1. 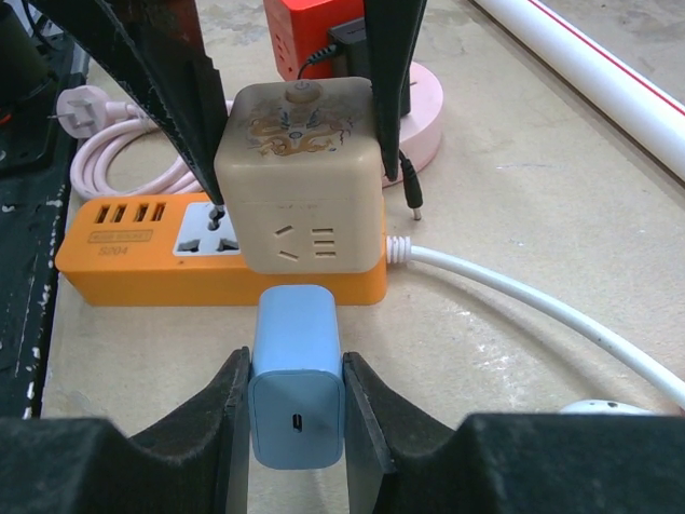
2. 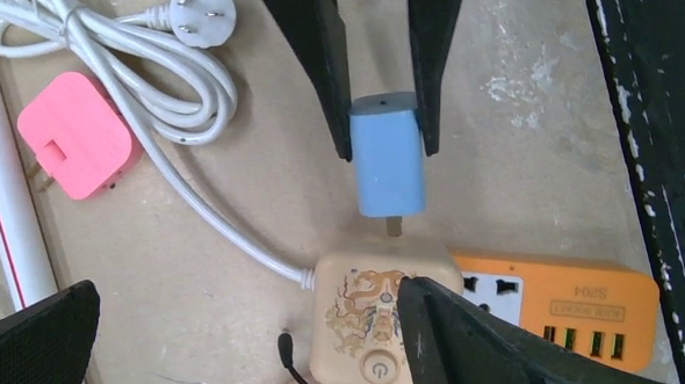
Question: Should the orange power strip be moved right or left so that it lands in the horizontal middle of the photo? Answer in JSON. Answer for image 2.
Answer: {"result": "left"}

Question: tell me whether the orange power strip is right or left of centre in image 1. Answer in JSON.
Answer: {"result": "left"}

